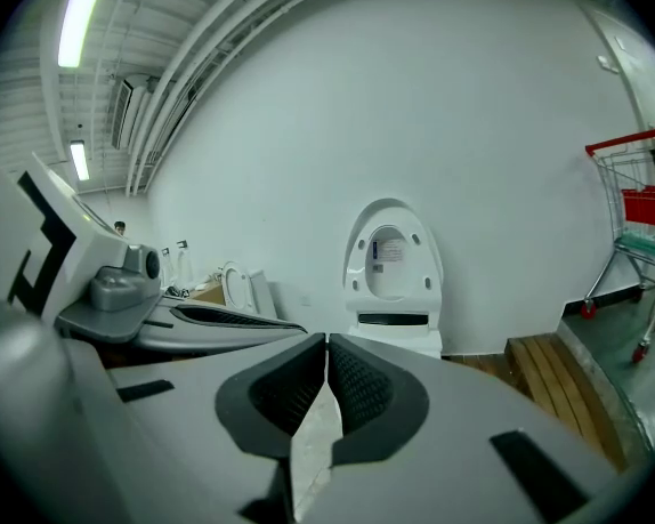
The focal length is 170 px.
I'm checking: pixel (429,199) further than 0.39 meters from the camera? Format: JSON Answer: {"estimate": true}
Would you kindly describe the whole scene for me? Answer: This is a wide, fisheye view of a room with a pale wall, pipes along the ceiling and bright lights. A toilet with its lid raised stands against the wall, with another similar one further back, and a shopping cart is at the right edge. Large grey and black gripper parts fill the foreground, and part of a person's head is visible in the background on the left.
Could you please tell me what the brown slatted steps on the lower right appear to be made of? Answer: They appear to be made of wood.
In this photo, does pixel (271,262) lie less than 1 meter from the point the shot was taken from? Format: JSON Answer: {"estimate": false}
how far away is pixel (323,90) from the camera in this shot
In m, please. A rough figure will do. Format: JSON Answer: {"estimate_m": 0.74}
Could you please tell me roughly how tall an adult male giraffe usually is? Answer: An adult male giraffe is usually about 5 to 5.5 metres tall.
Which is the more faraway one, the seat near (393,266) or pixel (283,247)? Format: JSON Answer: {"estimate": "pixel (283,247)"}
